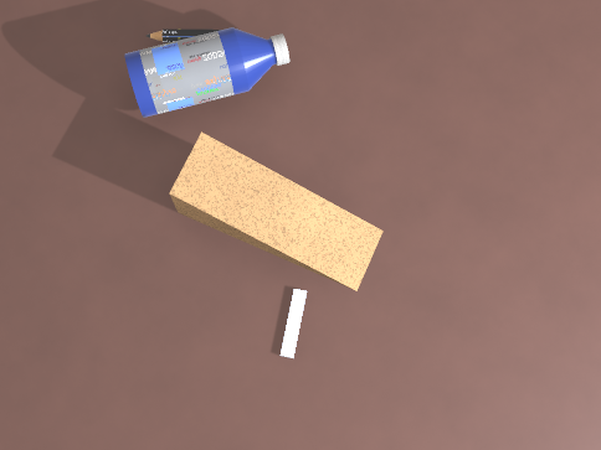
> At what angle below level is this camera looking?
73 deg
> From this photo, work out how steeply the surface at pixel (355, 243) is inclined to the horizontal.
17 deg
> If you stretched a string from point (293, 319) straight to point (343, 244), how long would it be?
9 cm
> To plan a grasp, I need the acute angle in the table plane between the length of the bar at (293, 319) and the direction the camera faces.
8 deg
